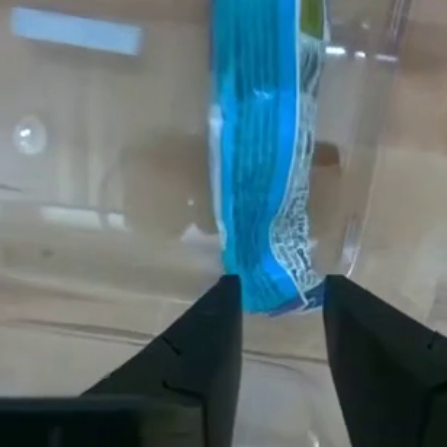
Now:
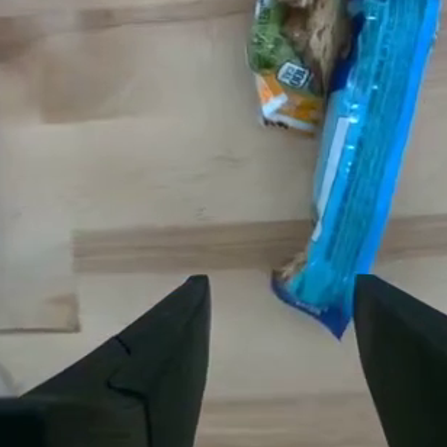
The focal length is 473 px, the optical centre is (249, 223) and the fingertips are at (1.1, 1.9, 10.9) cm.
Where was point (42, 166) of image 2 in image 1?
[431, 200]
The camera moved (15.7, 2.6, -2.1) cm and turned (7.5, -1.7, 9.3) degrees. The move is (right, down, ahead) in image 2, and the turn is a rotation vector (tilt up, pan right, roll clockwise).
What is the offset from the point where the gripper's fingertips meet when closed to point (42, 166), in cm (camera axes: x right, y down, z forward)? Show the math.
In image 1: (431, 200)
Lens distortion: small
Without the rotation = (431, 200) rotated by (-7.5, 1.7, -9.3) degrees = (446, 231)
Parallax in x = 446 - 42 = 404 px
Pixels from centre = 446 - 249 = 197 px
Depth = (focal length * move right - pixels from centre * move ahead) / parallax = (473 * 15.7 - 197 * (-2.1)) / 404 = (7426.1 - (-413.7)) / 404 = 7839.8 / 404 = 19.4 cm
Right of the camera = (x - centre x) * depth / focal length = (42 - 249) * 19.4 / 473 = -8.5 cm
Down from the camera = (y - centre y) * depth / focal length = (166 - 223) * 19.4 / 473 = -2.3 cm
Offset = (right, down, depth) - fingertips = (-8.5, -2.3, 19.4) - (1.1, 1.9, 10.9) = (-9.6, -4.2, 8.5) cm
Between the fingers? no
